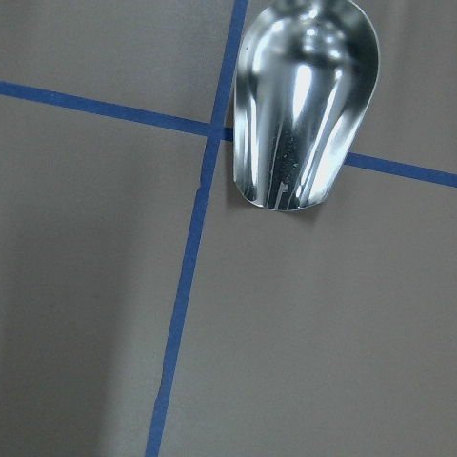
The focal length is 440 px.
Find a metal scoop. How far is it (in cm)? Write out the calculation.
Pixel: (307, 69)
Edge pixels: (235, 102), (366, 107)
Span in pixels = sqrt((366 - 235)^2 + (107 - 102)^2) = 131 px
Physical span: about 9.0 cm
Distance = focal length * physical span / span in pixels = 440 * 9.0 / 131 = 30.2 cm
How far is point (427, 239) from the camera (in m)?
0.341
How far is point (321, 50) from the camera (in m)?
0.295
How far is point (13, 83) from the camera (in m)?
0.324
